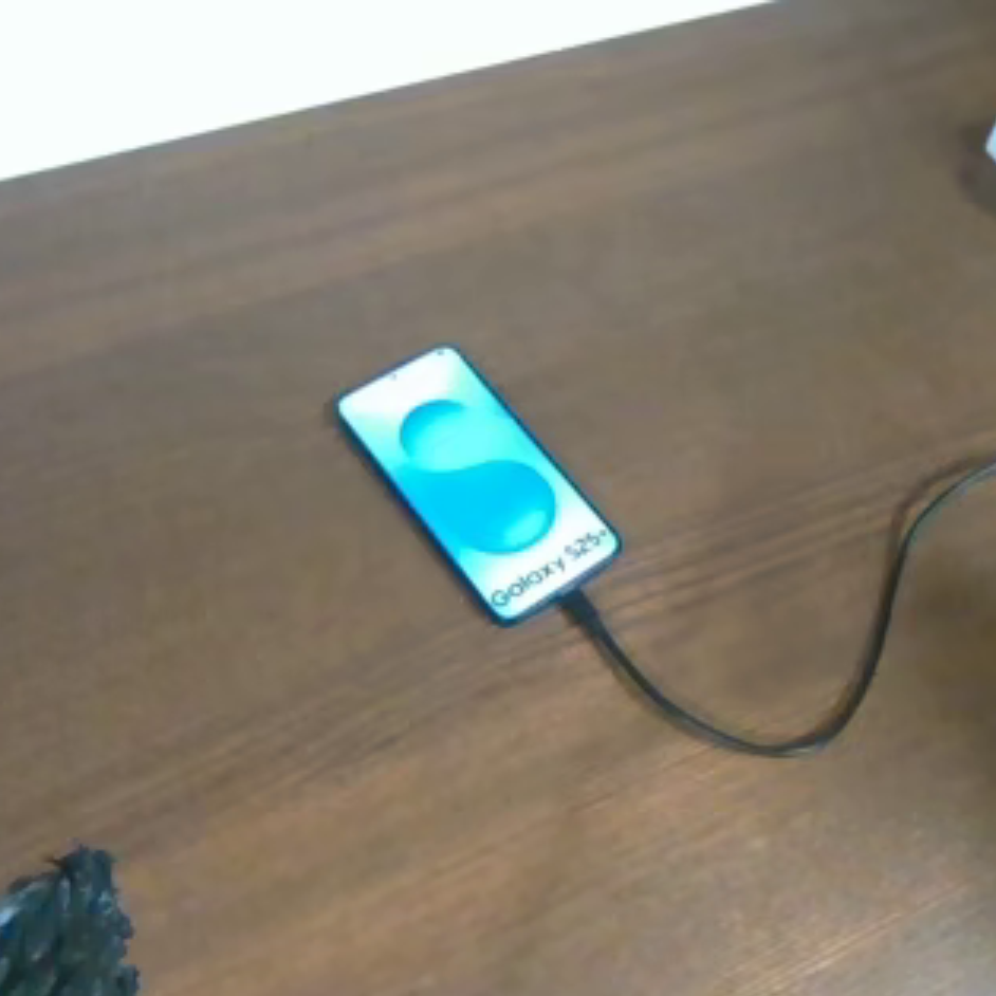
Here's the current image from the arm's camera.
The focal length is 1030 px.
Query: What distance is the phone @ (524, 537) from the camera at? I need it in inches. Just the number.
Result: 20.1
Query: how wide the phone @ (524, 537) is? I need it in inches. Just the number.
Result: 2.9
